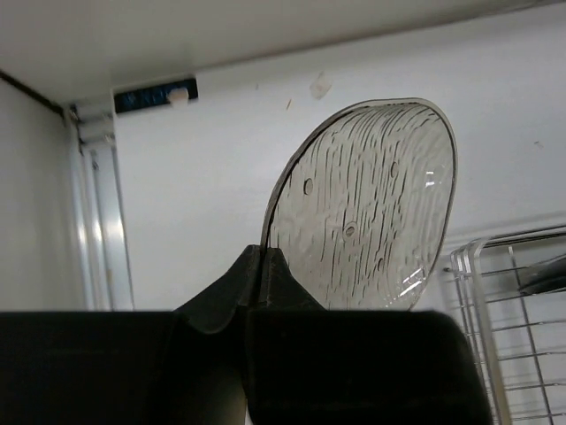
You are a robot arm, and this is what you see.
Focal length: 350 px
I want to know how far the surface at (26, 292) is from the camera.
1: 0.375 m
2: 0.677 m
1
Say how far the surface at (26, 292) is from the surface at (380, 318).
1: 0.227 m
2: 0.449 m
3: 0.115 m
2
What's farther from the viewpoint: the surface at (380, 318) or the surface at (13, 191)?
1: the surface at (13, 191)
2: the surface at (380, 318)
1
